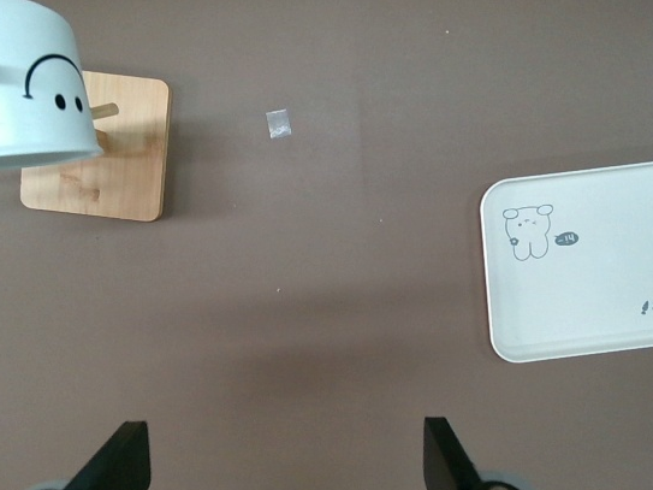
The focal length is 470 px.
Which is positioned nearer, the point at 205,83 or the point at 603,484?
the point at 205,83

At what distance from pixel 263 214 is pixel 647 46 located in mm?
480

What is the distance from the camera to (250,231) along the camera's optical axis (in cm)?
54.6

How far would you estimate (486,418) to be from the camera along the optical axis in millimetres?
574

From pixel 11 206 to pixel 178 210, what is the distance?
0.646 feet

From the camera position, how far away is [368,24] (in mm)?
528

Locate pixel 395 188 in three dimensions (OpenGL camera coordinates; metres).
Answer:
(0.080, 0.066, -0.546)

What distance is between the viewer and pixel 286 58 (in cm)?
52.9

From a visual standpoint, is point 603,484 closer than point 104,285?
No

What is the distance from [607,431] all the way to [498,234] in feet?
0.95

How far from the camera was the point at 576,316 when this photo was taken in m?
0.57

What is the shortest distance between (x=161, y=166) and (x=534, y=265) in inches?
17.76

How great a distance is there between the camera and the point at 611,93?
0.54 m

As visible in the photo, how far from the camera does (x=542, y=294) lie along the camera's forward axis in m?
0.56

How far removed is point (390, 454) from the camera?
0.58m

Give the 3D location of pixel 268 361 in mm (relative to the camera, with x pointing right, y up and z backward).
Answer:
(-70, -141, -561)

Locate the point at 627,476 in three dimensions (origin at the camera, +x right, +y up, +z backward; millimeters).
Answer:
(381, -293, -586)

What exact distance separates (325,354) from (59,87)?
0.40 m

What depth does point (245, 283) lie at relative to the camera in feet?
1.81

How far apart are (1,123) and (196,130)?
294 millimetres

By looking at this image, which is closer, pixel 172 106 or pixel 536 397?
pixel 172 106
